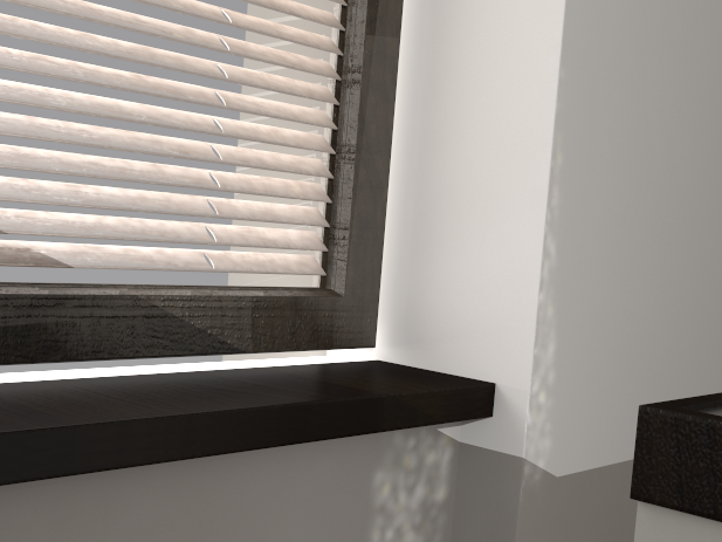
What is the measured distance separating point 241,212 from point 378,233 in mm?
234

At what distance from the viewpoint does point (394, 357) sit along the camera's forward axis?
5.14 ft

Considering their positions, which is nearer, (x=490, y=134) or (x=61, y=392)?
(x=61, y=392)

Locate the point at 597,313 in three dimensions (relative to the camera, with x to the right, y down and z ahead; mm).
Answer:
(347, 62, 1502)

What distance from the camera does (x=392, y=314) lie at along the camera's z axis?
1572 mm

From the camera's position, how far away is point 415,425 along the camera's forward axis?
4.32 ft

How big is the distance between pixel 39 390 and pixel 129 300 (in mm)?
163

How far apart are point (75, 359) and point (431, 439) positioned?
1.62 ft

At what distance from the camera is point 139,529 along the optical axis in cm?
110

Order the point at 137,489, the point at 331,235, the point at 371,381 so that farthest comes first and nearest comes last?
the point at 331,235 > the point at 371,381 > the point at 137,489

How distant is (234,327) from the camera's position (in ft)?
4.47

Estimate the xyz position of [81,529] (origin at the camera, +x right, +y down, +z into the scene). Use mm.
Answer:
(-276, 257, 1047)

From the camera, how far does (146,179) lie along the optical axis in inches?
50.5

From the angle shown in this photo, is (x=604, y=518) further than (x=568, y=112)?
Yes

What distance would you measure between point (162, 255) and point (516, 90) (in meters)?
0.52

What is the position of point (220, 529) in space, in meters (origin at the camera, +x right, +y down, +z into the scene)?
(-0.16, 0.29, 1.17)

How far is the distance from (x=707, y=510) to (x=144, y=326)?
853 millimetres

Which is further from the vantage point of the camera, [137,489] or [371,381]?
[371,381]

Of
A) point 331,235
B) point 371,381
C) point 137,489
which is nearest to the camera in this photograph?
point 137,489

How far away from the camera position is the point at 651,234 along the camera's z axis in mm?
1598

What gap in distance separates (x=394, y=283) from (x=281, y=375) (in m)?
0.28

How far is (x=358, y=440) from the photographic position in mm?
1324

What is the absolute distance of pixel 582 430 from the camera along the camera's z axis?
1502mm
